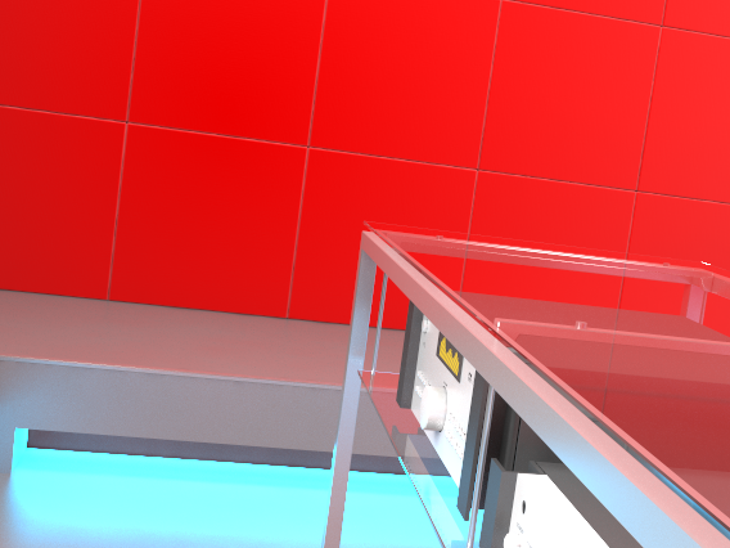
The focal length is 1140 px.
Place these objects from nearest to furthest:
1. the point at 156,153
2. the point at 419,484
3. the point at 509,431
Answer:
the point at 509,431 < the point at 419,484 < the point at 156,153

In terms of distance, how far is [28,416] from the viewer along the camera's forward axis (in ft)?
8.18

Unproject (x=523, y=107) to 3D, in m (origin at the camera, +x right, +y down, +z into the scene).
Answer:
(0.47, -0.49, 3.33)

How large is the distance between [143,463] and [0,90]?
1147mm

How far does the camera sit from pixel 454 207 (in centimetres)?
335

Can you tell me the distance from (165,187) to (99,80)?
1.10 ft

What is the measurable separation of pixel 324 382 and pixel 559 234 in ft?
3.69

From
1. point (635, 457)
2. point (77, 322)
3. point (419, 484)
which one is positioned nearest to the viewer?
point (635, 457)

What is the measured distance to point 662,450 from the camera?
557mm

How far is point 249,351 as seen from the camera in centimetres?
282

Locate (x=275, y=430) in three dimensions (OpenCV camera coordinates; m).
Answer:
(-0.20, 0.35, 2.56)

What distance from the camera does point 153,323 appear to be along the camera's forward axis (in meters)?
3.03

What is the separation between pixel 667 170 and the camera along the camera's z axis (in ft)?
11.2

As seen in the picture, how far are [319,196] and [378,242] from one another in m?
1.75

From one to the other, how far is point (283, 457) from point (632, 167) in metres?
1.40

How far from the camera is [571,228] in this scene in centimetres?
340

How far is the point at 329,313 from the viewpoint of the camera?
3.35m

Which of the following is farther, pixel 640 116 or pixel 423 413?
pixel 640 116

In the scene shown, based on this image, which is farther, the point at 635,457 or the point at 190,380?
the point at 190,380

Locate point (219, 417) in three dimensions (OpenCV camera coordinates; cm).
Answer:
(-32, 31, 254)

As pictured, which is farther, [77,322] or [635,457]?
[77,322]

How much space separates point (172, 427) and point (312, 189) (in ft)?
3.26

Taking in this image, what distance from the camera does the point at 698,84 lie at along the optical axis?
11.1 feet
